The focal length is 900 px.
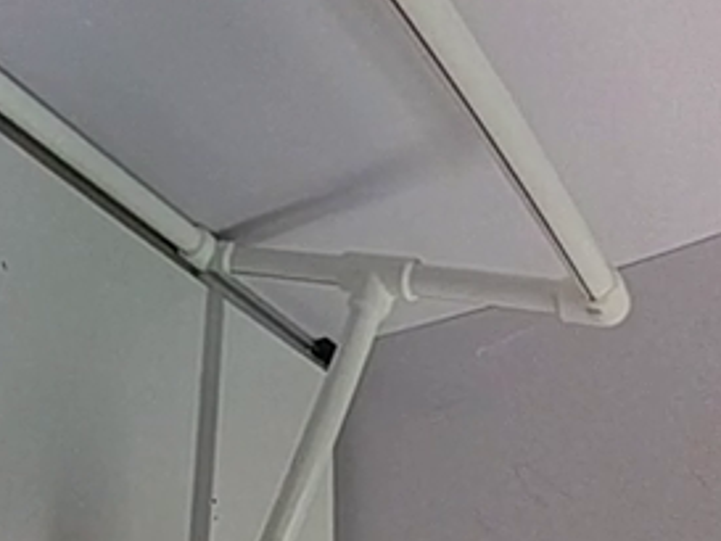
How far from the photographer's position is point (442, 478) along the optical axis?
0.91 metres

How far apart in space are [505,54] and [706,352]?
1.252 feet

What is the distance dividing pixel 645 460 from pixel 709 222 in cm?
24.6

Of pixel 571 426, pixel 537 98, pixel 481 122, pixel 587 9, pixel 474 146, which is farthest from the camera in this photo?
pixel 571 426

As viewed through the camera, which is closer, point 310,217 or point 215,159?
point 215,159

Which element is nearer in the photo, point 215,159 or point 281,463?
point 215,159

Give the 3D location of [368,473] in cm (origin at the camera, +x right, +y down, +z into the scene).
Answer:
(1.2, 21.6, 94.9)

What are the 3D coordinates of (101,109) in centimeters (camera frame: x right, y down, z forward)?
(-20.1, -12.5, 67.3)

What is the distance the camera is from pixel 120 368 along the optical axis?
0.66 m

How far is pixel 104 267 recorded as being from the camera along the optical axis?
2.224ft

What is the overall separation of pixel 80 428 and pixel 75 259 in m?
0.13

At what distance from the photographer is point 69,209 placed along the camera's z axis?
2.162 feet

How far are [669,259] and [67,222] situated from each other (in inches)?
23.57

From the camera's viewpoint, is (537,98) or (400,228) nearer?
(537,98)

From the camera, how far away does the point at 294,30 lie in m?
0.62

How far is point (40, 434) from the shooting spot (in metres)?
0.57

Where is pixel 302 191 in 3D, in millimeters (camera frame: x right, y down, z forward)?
(-51, -69, 787)

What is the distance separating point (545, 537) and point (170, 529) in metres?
0.37

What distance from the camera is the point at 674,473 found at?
0.81 metres

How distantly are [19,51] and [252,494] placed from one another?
43.0cm

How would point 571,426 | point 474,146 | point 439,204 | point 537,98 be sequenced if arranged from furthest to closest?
point 571,426 → point 439,204 → point 474,146 → point 537,98

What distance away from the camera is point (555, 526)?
2.740 feet

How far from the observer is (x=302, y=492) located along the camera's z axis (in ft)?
2.17
